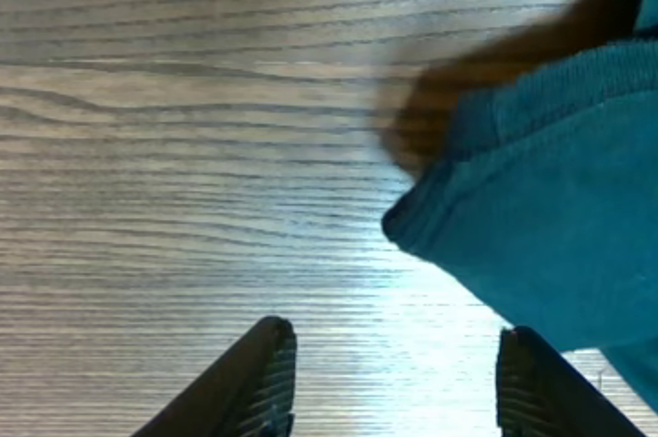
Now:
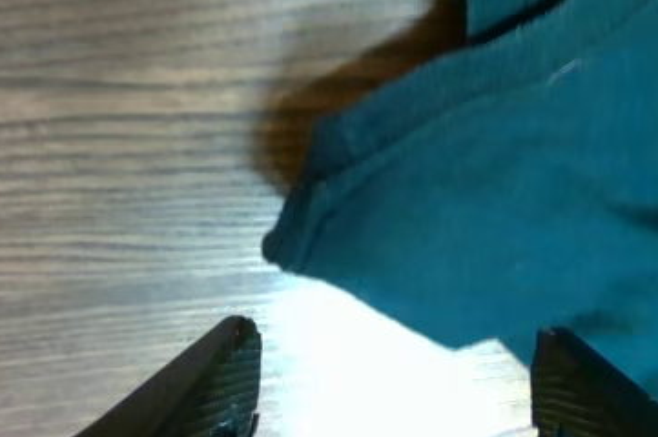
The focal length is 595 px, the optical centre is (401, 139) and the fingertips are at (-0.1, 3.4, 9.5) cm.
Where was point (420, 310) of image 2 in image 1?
[527, 309]
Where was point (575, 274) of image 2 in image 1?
out of view
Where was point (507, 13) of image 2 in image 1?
out of view
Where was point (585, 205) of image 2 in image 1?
out of view
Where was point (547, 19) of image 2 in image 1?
out of view
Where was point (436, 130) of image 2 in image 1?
[586, 120]
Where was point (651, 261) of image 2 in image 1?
out of view
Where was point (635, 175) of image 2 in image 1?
out of view
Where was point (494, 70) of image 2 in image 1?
out of view
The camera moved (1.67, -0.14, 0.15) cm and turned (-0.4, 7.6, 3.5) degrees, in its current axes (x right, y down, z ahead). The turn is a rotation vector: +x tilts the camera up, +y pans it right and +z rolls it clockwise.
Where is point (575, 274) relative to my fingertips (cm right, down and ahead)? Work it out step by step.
Match in image 1: out of view, so can't triangulate
Estimated depth ≈ 19.1 cm
Right of the camera = (x − centre x) × depth / focal length = (575 − 401) × 19.1 / 595 = 5.6 cm
Down from the camera = (y − centre y) × depth / focal length = (274 − 139) × 19.1 / 595 = 4.3 cm
Offset = (right, down, depth) − fingertips = (5.6, 4.3, 19.1) − (-0.1, 3.4, 9.5) = (5.7, 0.9, 9.6) cm
Between the fingers? no
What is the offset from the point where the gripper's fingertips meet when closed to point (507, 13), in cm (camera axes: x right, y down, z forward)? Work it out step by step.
Match in image 1: out of view, so can't triangulate
Estimated depth ≈ 15.6 cm
Right of the camera = (x − centre x) × depth / focal length = (507 − 401) × 15.6 / 595 = 2.8 cm
Down from the camera = (y − centre y) × depth / focal length = (13 − 139) × 15.6 / 595 = -3.3 cm
Offset = (right, down, depth) − fingertips = (2.8, -3.3, 15.6) − (-0.1, 3.4, 9.5) = (2.9, -6.7, 6.1) cm
Between the fingers? no
